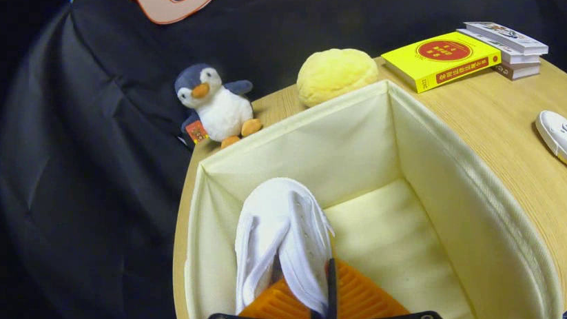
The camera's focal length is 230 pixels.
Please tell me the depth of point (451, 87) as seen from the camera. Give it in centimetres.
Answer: about 35 centimetres
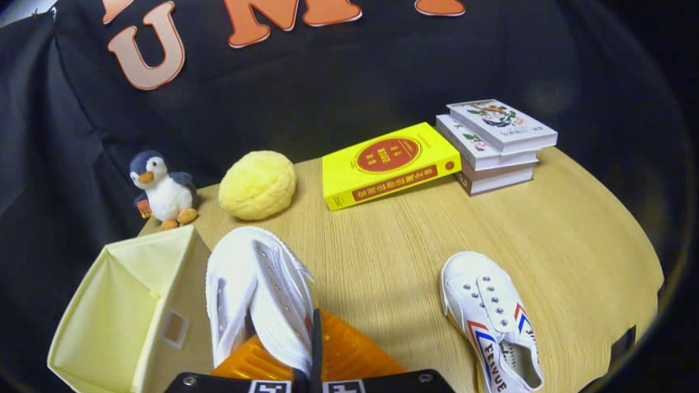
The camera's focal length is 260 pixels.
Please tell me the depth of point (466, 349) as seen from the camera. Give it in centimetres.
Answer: about 23 centimetres
